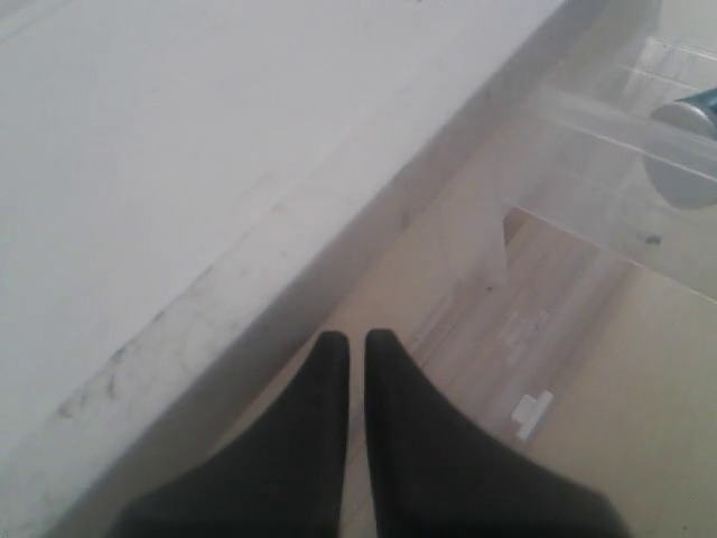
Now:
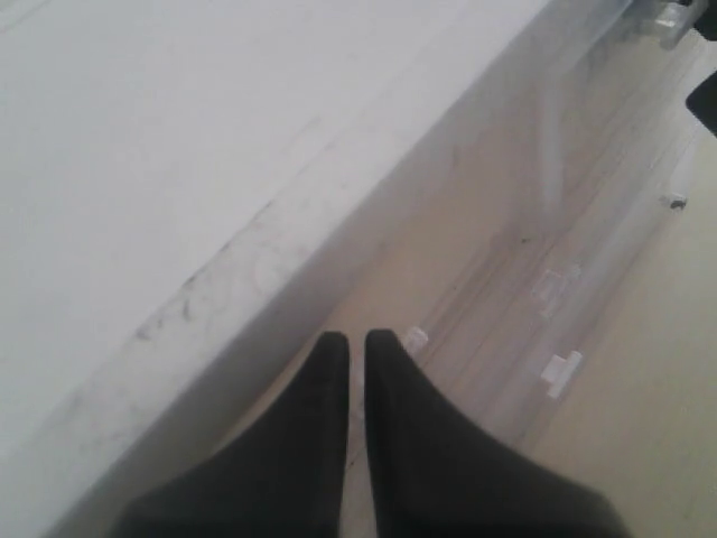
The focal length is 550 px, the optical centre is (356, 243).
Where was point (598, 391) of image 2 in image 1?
[576, 410]
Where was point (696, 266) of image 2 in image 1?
[668, 285]
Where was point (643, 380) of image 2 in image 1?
[619, 398]
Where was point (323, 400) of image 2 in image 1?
on the gripper
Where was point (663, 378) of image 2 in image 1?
[639, 396]
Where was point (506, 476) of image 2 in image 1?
on the gripper
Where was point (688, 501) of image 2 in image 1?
[665, 519]
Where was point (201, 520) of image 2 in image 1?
on the gripper
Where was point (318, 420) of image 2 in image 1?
on the gripper
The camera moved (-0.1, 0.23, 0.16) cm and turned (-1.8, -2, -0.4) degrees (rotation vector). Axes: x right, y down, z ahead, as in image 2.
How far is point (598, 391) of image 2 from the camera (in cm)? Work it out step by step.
Match in image 1: (576, 410)
Lens distortion: small
With the camera's turn undone = (576, 410) rotated by (1.8, 2, 0.4) degrees = (595, 395)
Parallax in y = 395 - 391 = 4 px, too small to triangulate
Estimated depth ≈ 29.7 cm
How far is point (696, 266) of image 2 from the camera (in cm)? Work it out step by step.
Match in image 1: (668, 285)
Lens distortion: small
With the camera's turn undone = (668, 285) rotated by (1.8, 2, 0.4) degrees = (693, 271)
Parallax in y = 271 - 266 = 5 px, too small to triangulate
Estimated depth ≈ 31.8 cm
